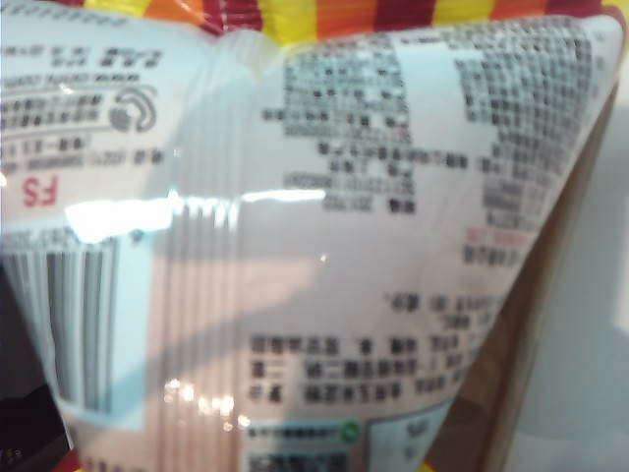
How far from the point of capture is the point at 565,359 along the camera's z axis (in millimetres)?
152

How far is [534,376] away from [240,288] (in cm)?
14.2

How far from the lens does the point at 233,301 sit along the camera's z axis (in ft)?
0.183

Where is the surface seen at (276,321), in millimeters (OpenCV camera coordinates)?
(-5, 11, 56)

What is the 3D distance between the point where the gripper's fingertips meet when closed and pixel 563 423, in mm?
113

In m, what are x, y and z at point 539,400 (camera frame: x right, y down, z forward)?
(0.078, 0.059, 0.159)

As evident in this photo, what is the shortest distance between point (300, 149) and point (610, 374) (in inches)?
5.49

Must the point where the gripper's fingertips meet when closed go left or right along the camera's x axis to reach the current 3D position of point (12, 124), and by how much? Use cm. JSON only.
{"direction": "left", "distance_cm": 3.6}

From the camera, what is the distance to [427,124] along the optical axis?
2.50 inches

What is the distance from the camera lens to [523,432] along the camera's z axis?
0.164m

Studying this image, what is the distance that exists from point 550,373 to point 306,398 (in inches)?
5.20

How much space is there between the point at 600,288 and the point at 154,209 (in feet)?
0.465

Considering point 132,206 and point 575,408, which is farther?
point 575,408

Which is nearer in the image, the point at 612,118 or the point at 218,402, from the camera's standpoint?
the point at 218,402

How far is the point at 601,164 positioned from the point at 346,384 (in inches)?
4.97

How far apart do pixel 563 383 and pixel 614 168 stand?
0.241ft

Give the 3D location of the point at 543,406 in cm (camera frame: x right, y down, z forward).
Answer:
(7.9, 6.1, 15.9)

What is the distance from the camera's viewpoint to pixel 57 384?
0.061 m

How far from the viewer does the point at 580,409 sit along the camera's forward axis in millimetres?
151

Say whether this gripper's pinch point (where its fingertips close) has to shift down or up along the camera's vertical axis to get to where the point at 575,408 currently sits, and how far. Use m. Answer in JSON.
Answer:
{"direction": "down", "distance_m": 0.022}

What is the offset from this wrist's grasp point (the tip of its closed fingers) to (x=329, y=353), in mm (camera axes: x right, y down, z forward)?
(10, -22, -40)

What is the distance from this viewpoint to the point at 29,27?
75 mm

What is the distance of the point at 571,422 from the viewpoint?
0.501ft

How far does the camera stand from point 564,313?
151 mm

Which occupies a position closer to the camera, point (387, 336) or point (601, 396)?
point (387, 336)
